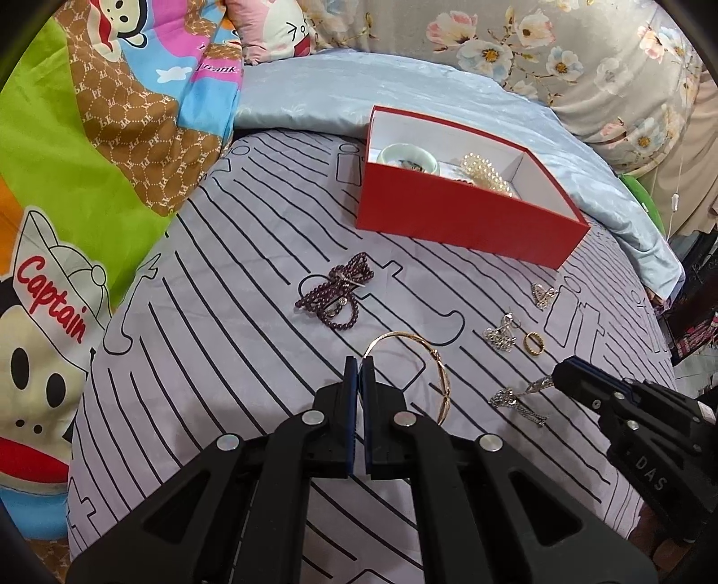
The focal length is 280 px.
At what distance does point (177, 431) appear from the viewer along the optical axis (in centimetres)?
12.0

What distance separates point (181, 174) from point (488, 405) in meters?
0.426

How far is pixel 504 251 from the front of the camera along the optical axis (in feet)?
0.786

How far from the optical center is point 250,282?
0.613 ft

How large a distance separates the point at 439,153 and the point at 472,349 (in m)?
0.280

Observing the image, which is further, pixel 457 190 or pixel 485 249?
pixel 485 249

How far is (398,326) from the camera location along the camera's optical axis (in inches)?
7.32

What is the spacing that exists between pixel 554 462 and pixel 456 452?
15.2 cm

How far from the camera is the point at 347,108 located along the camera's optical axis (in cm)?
33.9

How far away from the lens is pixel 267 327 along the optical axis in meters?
0.170

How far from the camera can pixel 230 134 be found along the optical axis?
1.040 ft

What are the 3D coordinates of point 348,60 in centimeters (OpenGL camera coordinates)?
(-3.6, 74.9, -66.5)

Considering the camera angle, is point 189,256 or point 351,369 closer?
point 351,369

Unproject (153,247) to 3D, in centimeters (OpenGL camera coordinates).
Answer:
(-18.5, 4.0, -19.6)

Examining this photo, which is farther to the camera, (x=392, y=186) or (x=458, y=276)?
(x=458, y=276)

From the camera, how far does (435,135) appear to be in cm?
31.7

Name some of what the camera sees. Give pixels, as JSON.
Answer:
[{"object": "gold bangle", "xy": [430, 359]}]

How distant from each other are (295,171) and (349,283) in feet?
0.545
